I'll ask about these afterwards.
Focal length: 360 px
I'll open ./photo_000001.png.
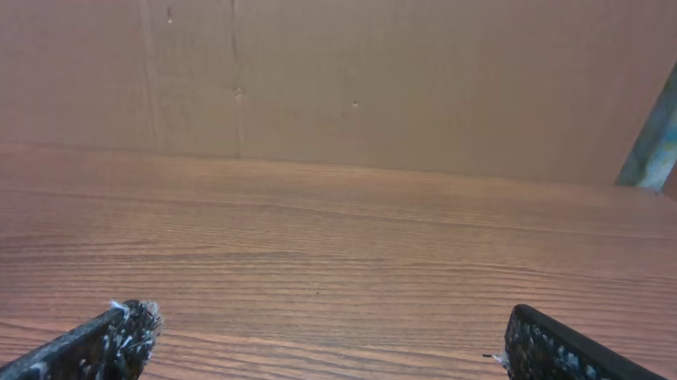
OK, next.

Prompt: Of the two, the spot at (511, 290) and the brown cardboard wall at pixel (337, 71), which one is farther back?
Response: The brown cardboard wall at pixel (337, 71) is more distant.

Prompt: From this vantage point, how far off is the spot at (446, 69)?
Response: It's roughly 0.554 meters from the lens.

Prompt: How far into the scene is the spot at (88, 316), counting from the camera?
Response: Maybe 0.303 meters.

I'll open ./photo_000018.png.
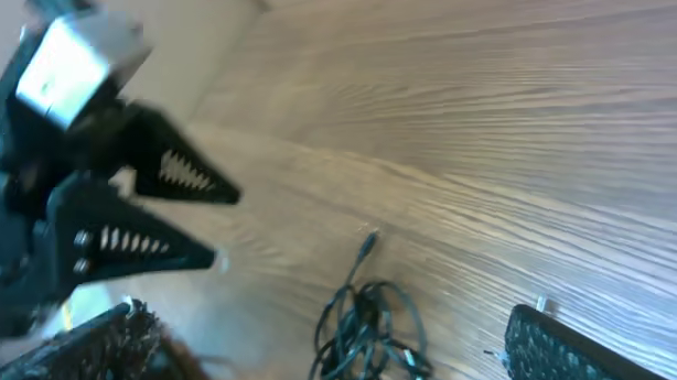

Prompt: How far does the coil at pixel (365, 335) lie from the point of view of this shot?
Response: Roughly 0.353 meters from the viewpoint.

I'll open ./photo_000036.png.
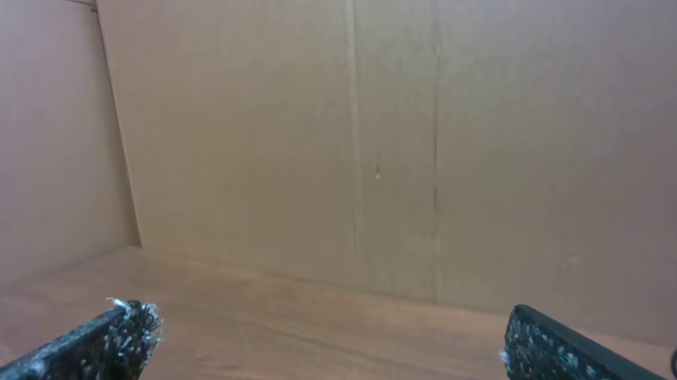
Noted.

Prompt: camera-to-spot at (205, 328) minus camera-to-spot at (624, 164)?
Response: It's 0.141 meters deeper.

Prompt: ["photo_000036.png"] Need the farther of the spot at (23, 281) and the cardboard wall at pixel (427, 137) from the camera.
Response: The farther one is the spot at (23, 281).

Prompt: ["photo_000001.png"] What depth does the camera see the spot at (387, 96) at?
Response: The camera is 0.575 meters from the spot at (387, 96).

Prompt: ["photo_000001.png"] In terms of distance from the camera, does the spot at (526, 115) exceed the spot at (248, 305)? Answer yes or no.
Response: yes

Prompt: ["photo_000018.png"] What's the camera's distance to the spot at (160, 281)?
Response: 0.630 meters.

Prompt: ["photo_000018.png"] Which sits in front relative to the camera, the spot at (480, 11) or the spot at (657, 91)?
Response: Going with the spot at (657, 91).

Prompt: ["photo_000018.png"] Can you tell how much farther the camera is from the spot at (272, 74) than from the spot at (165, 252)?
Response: 0.580 meters.

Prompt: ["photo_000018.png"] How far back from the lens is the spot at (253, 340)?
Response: Looks like 0.437 meters.

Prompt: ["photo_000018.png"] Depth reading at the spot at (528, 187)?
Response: Roughly 0.331 meters from the viewpoint.

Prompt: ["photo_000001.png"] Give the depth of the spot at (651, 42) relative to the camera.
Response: Maybe 0.527 meters.

